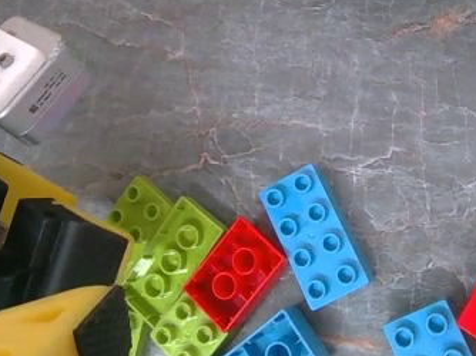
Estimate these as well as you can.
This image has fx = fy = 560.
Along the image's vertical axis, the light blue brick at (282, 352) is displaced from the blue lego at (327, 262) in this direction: down.
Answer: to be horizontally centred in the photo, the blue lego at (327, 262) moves left.
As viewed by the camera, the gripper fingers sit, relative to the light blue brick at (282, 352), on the right.
